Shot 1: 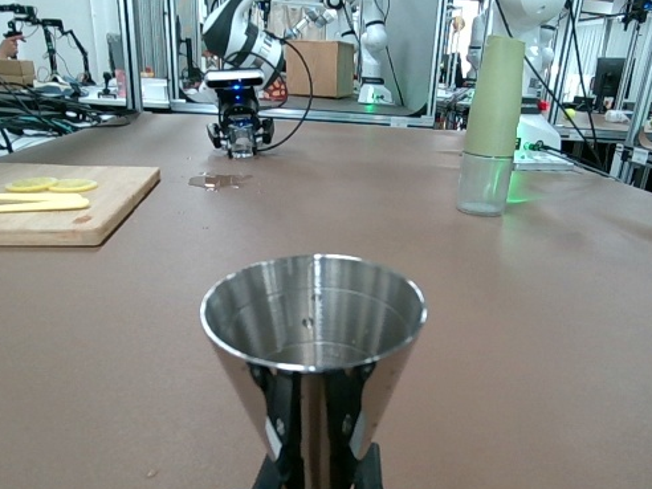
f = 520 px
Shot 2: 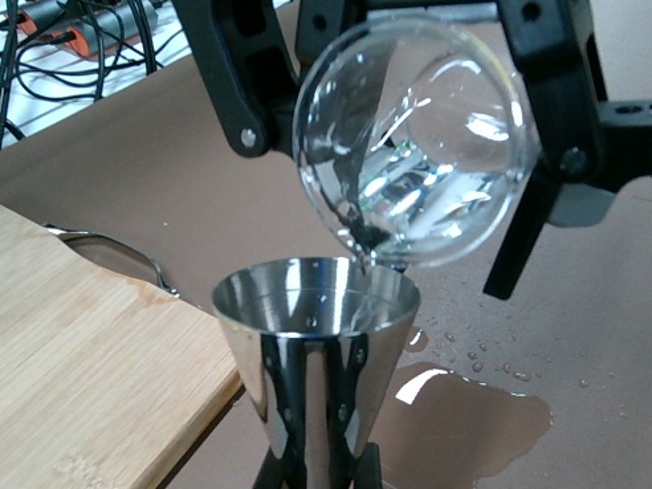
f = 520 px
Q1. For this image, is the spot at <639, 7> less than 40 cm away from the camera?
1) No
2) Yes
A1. 1

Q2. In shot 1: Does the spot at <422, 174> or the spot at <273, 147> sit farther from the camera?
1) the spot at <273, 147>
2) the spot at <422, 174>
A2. 1

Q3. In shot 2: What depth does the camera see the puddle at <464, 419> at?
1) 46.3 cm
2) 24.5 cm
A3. 2

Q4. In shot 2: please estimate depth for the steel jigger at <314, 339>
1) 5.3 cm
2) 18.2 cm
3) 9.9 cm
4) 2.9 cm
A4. 3

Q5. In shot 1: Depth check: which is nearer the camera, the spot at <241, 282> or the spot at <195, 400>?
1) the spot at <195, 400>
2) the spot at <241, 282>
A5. 2

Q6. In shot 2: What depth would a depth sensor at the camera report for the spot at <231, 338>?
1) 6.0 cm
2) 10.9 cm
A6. 2

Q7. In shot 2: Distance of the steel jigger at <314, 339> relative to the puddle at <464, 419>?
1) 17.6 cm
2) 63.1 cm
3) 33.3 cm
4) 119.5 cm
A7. 1

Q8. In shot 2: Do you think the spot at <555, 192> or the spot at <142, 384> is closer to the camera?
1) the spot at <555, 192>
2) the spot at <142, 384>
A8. 1

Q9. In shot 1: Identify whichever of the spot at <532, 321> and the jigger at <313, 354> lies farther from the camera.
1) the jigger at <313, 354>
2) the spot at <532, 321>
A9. 2

